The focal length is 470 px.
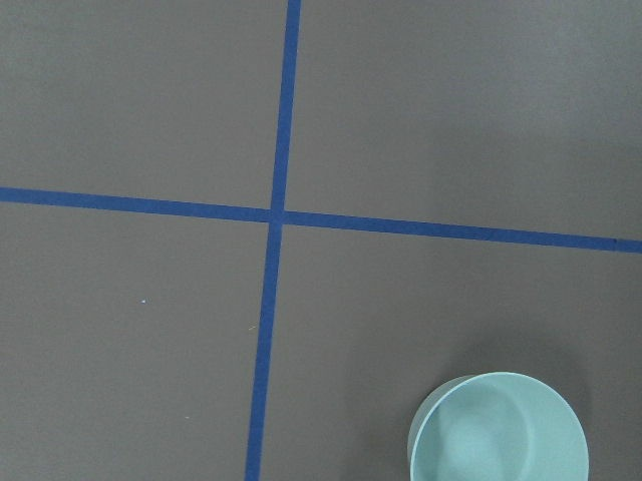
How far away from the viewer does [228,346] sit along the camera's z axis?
12.95 inches

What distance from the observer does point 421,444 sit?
338 mm

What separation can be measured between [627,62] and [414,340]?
0.945 ft

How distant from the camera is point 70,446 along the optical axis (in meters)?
0.313

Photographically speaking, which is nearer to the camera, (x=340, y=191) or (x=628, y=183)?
(x=340, y=191)

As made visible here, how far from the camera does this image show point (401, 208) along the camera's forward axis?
0.349 metres

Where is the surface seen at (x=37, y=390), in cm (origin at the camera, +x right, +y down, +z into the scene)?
(-19.1, 10.0, 31.3)

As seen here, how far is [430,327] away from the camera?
1.136ft

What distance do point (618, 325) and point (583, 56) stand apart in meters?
0.217

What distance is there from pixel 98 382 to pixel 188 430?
0.069 metres

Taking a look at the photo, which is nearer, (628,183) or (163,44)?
(163,44)

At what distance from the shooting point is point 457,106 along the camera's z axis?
1.180ft

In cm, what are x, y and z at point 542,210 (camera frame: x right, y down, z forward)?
(17.2, -2.5, 36.2)

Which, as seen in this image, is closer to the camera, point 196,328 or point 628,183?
point 196,328

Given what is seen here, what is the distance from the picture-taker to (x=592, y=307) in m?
0.362

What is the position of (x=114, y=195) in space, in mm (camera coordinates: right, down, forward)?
(-145, -33, 328)

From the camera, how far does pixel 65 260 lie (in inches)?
12.64

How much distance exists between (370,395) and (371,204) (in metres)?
0.139

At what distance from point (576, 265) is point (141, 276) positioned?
1.071ft

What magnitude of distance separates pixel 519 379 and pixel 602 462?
0.113 m

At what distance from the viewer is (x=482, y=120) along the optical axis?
36.1 centimetres
